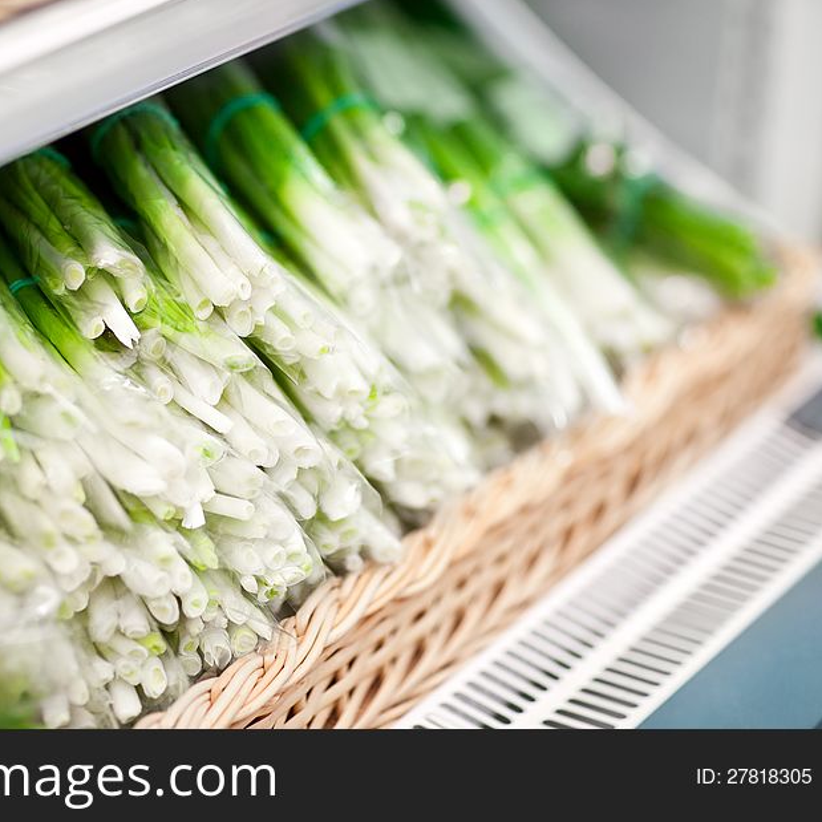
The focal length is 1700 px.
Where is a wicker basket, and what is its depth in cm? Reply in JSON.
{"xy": [505, 538], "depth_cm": 87.3}
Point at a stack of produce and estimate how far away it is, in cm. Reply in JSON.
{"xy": [157, 384], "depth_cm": 77.1}
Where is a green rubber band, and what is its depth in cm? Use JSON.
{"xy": [126, 113], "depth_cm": 83.3}
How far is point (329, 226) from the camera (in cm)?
85.0
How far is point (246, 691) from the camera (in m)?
0.758
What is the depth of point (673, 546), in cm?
93.8
